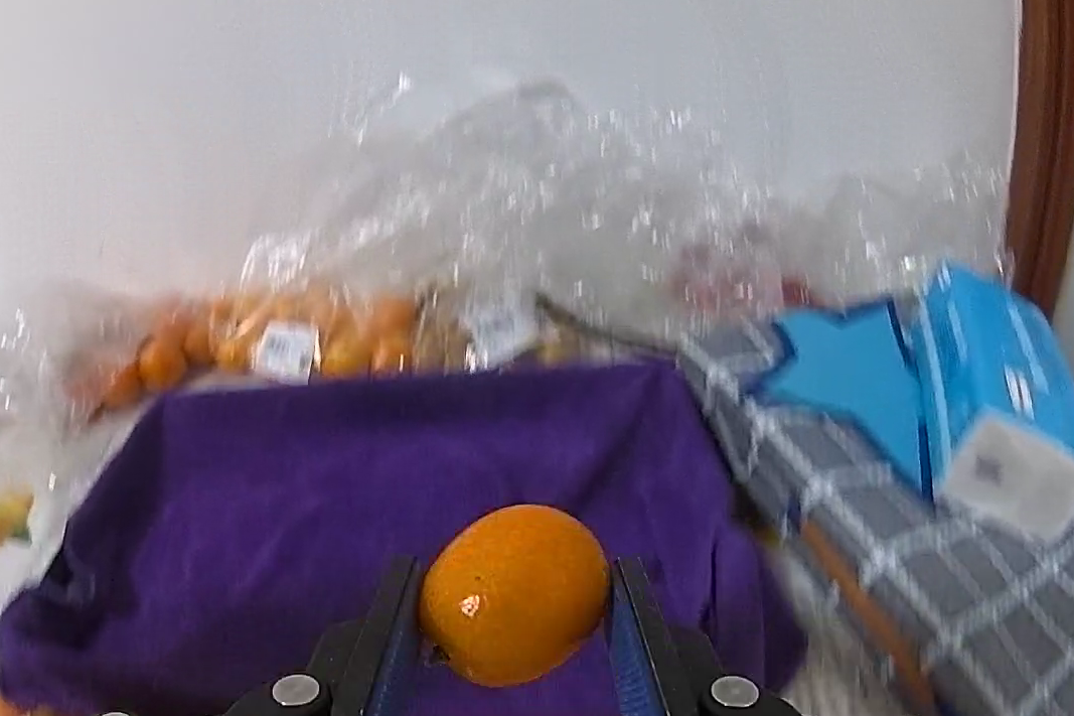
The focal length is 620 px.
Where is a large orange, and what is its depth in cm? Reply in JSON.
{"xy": [511, 596], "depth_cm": 9.9}
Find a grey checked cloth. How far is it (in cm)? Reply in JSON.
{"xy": [1015, 652], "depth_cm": 16.9}
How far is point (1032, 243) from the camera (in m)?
0.41
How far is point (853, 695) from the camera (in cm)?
20.2
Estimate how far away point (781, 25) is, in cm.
37.1
